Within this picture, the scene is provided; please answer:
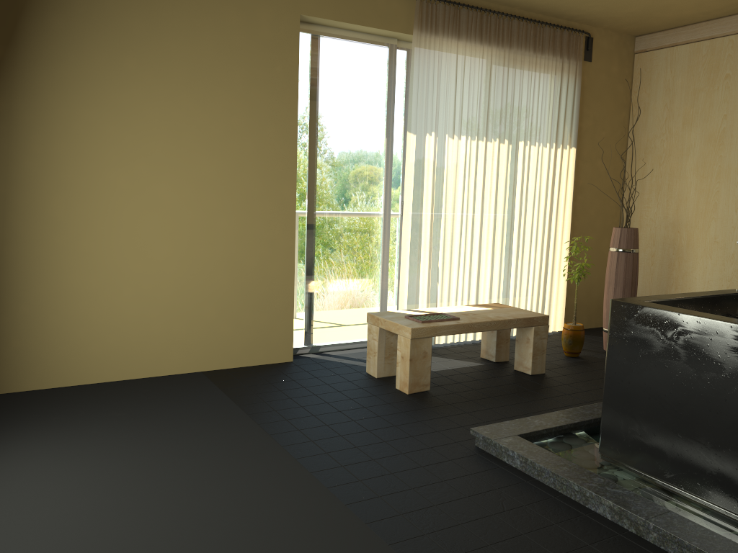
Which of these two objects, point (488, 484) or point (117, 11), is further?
point (117, 11)

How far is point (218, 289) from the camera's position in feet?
13.4

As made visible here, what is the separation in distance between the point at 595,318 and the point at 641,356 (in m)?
3.40

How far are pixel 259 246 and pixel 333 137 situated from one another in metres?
0.99

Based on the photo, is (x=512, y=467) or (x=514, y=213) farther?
(x=514, y=213)

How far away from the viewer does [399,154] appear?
4.89 meters

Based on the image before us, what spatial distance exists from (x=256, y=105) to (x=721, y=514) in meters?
3.29

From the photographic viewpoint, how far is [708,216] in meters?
5.22

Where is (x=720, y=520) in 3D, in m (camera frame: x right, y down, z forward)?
(1.30, 0.94, 2.36)

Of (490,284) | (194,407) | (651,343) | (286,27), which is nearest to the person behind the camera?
(651,343)

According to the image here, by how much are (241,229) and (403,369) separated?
1374 mm

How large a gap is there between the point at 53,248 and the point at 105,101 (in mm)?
885

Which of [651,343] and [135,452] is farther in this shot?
[135,452]

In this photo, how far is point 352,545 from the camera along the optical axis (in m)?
2.14

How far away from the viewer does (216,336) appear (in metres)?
4.12

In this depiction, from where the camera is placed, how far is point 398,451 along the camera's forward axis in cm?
293

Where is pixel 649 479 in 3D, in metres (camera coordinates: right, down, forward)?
(1.17, 0.88, 2.66)

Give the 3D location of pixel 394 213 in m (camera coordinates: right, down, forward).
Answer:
(0.20, -0.41, 4.92)

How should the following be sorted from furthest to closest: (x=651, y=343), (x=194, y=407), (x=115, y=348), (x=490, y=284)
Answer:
(x=490, y=284) > (x=115, y=348) > (x=194, y=407) > (x=651, y=343)

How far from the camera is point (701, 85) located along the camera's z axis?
5238 millimetres

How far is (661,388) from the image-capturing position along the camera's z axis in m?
2.59

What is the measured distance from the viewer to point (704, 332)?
2.43m

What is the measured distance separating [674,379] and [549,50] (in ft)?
11.4
